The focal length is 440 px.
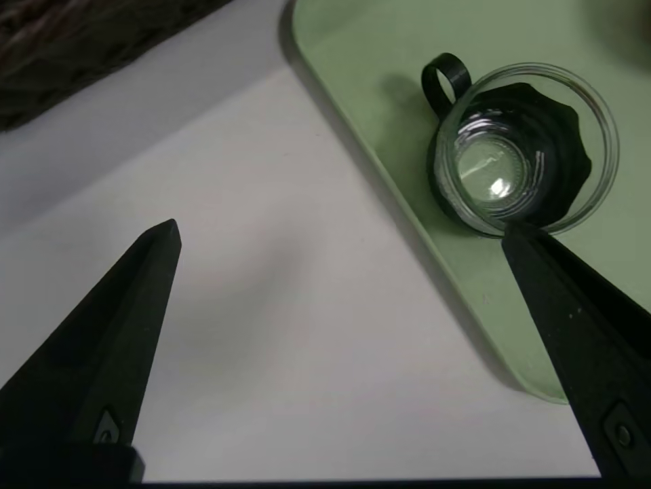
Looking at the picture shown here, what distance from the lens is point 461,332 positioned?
0.786ft

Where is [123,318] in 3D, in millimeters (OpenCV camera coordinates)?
(-39, 14, 82)

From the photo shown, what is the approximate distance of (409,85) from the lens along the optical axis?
243 mm

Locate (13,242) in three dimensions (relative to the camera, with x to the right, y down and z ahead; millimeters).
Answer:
(-178, -1, 241)

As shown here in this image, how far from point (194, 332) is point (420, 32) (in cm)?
20.8

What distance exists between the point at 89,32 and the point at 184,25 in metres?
0.063

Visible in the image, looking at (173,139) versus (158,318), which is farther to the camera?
(173,139)

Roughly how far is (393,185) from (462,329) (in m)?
0.086

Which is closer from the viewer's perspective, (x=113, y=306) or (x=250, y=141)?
(x=113, y=306)

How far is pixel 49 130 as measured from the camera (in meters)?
0.243

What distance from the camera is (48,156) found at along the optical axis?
0.243 metres

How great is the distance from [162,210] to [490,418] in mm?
213

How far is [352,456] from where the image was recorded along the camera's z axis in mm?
236

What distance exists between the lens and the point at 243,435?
237mm

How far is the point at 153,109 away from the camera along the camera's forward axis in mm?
244

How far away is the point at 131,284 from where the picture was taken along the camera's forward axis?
91 millimetres

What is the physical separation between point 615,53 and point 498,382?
0.190 metres

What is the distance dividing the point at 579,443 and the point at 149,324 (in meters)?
0.242

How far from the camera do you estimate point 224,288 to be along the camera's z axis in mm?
240

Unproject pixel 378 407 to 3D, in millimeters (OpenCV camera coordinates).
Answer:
(29, 88, 238)

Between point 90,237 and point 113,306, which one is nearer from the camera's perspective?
point 113,306
